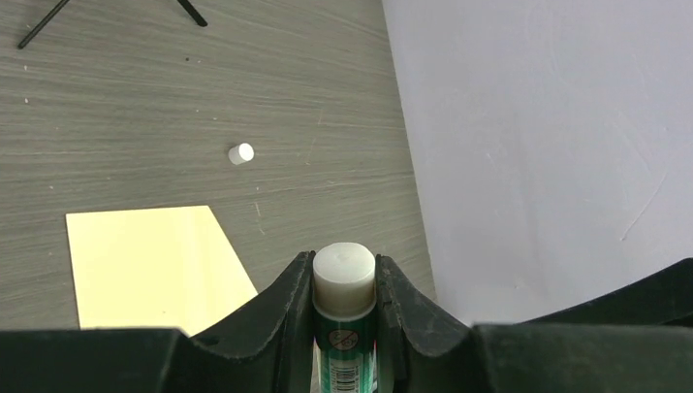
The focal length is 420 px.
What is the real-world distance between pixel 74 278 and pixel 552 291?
66.2cm

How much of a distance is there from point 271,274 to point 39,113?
0.270 metres

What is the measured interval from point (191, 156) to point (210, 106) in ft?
0.217

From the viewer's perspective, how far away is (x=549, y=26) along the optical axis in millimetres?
662

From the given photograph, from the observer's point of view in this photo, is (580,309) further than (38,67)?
No

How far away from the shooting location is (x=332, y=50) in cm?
65.5

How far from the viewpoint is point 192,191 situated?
1.406 feet

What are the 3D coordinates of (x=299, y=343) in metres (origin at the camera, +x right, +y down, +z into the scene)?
(-0.011, 0.035, 0.100)

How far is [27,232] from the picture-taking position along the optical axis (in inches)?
12.45

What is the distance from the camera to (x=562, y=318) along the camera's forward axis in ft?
0.546

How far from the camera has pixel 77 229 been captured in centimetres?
34.1

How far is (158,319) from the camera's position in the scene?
1.236 feet

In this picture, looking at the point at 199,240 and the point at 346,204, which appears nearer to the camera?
the point at 199,240

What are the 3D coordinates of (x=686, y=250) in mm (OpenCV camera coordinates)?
(473, 75, 570)

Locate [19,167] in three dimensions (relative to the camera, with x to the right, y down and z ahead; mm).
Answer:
(-251, -22, 321)

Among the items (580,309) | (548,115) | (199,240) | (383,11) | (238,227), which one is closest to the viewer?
(580,309)

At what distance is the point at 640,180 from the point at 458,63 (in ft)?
1.131

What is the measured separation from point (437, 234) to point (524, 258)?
0.160 metres

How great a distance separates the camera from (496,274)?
0.730 m

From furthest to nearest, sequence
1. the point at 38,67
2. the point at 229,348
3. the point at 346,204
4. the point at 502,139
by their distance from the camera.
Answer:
the point at 502,139 > the point at 346,204 > the point at 38,67 > the point at 229,348

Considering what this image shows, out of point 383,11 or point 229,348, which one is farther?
point 383,11

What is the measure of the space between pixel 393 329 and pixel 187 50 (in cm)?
45.2

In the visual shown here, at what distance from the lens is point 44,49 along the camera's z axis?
0.349 meters
